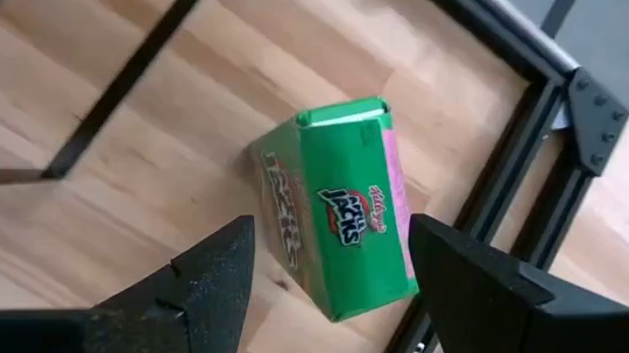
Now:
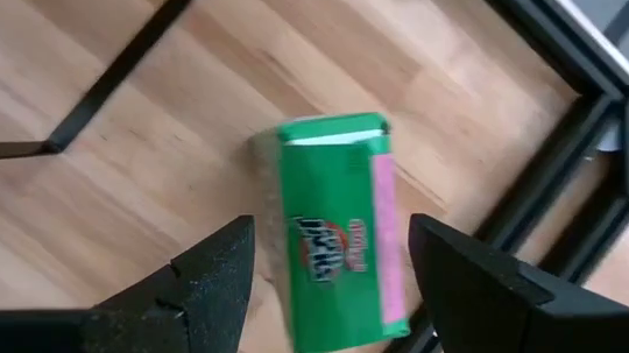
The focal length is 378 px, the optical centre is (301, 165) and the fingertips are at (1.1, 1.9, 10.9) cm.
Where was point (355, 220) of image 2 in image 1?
[374, 187]
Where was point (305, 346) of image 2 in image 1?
[341, 308]
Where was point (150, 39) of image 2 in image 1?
[143, 62]
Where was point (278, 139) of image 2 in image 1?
[297, 124]
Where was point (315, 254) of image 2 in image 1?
[343, 220]
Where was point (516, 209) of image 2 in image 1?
[491, 189]
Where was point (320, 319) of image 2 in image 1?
[353, 281]
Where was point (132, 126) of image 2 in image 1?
[130, 146]
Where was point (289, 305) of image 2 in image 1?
[321, 276]
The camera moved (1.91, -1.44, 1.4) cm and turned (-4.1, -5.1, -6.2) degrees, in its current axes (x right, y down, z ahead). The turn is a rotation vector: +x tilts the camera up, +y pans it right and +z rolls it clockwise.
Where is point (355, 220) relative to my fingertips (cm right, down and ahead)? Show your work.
In image 1: (374, 187)
Lens distortion: small
Corrected for the turn = (374, 187) rotated by (4.1, 5.1, 6.2) degrees = (408, 170)
Parallax in x = 408 - 355 = 53 px
Pixels from centre = 408 - 301 = 107 px
Depth = (focal length * move right - pixels from centre * move ahead) / parallax = (378 * 1.91 - 107 * 1.4) / 53 = (721.98 - 149.8) / 53 = 572.18 / 53 = 10.8 cm
Right of the camera = (x - centre x) * depth / focal length = (355 - 301) * 10.8 / 378 = 1.5 cm
Down from the camera = (y - centre y) * depth / focal length = (220 - 165) * 10.8 / 378 = 1.6 cm
From the fingertips = (right, down, depth) - fingertips = (1.5, 1.6, 10.8) - (1.1, 1.9, 10.9) = (0.4, -0.3, -0.1) cm
Is that point where the fingertips would close? yes
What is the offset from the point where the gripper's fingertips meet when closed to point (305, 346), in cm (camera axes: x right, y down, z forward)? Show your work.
In image 1: (341, 308)
Lens distortion: small
Corrected for the turn = (341, 308) rotated by (4.1, 5.1, 6.2) degrees = (360, 285)
Parallax in y = 285 - 346 = -61 px
Pixels from centre = 285 - 165 = 120 px
Depth = (focal length * move down - pixels from centre * move ahead) / parallax = (378 * (-1.44) - 120 * 1.4) / (-61) = (-544.32 - 168) / (-61) = -712.32 / (-61) = 11.7 cm
Right of the camera = (x - centre x) * depth / focal length = (305 - 301) * 11.7 / 378 = 0.1 cm
Down from the camera = (y - centre y) * depth / focal length = (346 - 165) * 11.7 / 378 = 5.6 cm
From the fingertips = (right, down, depth) - fingertips = (0.1, 5.6, 11.7) - (1.1, 1.9, 10.9) = (-1.0, 3.7, 0.8) cm
Is that point where the fingertips would close? no
